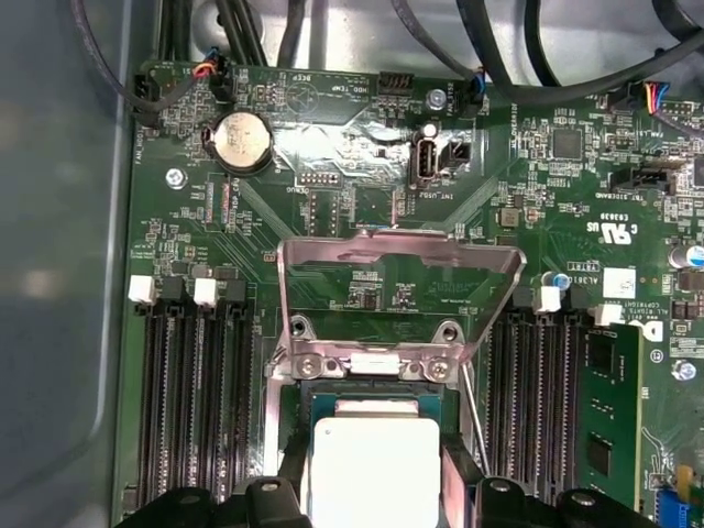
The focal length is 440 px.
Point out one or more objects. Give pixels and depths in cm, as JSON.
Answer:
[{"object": "socket", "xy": [331, 387], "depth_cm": 15.2}, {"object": "plate", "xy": [374, 249], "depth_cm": 16.1}, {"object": "cpu", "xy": [374, 463], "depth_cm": 14.5}]

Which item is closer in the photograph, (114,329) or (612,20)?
(114,329)

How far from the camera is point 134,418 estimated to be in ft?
0.499

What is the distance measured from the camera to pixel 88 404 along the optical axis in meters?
0.140

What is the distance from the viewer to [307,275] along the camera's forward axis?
16.0 cm

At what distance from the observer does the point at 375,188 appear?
0.162 metres

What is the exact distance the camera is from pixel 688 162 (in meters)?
0.170

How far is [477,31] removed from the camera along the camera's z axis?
0.400 feet

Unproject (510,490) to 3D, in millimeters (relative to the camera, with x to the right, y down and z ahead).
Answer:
(39, 54, 105)

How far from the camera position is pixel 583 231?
0.547 feet

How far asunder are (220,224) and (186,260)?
0.018 m

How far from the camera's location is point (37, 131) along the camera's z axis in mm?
111

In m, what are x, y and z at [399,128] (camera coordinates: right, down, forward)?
(0.019, -0.053, 0.164)

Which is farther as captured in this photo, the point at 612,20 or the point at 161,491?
the point at 612,20

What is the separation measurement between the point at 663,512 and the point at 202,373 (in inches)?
7.02

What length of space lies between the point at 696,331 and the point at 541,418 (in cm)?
7.2

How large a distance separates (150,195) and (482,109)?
12.8 cm
